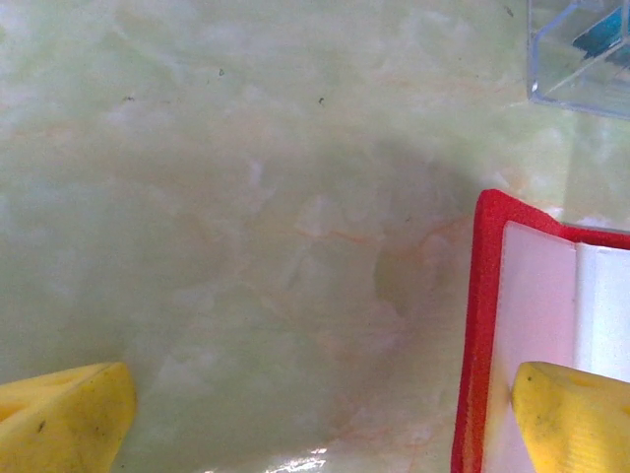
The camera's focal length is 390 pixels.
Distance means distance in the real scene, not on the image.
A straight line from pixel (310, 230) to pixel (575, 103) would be 11 cm long.
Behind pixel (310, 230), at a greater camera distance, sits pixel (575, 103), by 3 cm.
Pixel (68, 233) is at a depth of 9 cm.
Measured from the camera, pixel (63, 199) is 9 cm away.
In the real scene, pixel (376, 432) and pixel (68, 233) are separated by 10 cm, point to point.
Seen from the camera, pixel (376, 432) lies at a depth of 11 cm.
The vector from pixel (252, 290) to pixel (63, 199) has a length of 5 cm.
